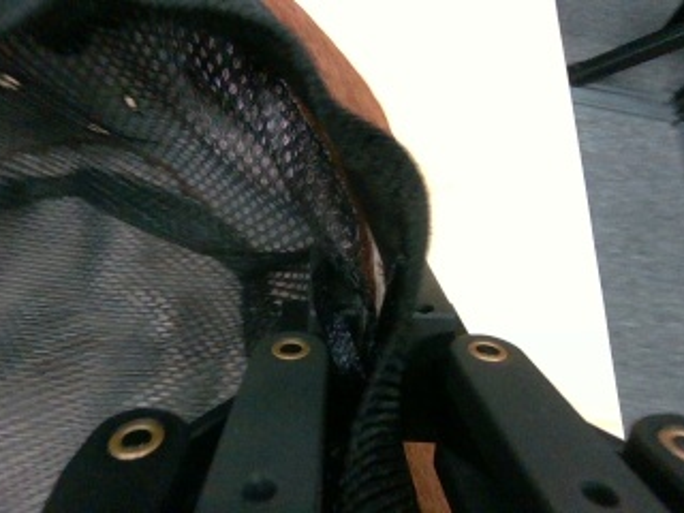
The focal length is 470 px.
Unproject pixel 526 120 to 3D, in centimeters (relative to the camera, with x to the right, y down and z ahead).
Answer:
(8.9, -6.5, 22.8)

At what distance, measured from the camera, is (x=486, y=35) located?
0.25 m

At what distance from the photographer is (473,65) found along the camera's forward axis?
0.24 meters

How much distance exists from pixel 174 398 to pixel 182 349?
18 mm

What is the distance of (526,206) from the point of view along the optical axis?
0.20 m

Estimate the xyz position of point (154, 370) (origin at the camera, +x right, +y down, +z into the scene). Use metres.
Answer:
(-0.062, 0.038, 0.151)

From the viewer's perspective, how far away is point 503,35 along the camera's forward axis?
10.05 inches

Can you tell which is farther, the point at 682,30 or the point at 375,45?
the point at 682,30

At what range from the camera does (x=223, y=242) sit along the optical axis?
168mm

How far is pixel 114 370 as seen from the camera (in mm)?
148

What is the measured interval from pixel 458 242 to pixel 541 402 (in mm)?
131

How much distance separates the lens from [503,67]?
24.3 cm

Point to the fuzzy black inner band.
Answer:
[377,311]

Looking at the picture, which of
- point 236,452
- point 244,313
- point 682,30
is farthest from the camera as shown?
point 682,30

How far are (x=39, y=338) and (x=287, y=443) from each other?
0.13m

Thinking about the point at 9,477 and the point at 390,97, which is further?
the point at 390,97

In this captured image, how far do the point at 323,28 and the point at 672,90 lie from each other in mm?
1259

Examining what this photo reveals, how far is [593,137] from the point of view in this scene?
106.9 cm
